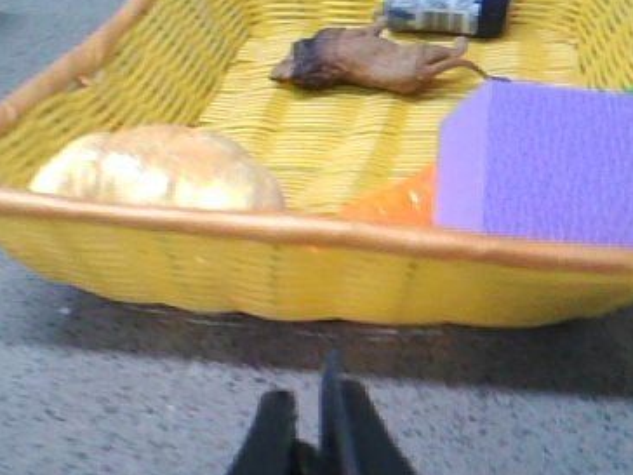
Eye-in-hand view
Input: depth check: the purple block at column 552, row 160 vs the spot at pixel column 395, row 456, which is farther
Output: the purple block at column 552, row 160
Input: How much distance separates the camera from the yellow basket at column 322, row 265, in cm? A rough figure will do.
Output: 28 centimetres
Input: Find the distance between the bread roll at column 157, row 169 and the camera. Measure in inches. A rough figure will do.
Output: 13 inches
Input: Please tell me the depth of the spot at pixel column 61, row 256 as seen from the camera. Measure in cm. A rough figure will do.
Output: 31 centimetres
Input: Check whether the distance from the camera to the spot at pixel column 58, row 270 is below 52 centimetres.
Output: yes
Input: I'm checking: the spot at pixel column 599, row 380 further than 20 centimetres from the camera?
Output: yes
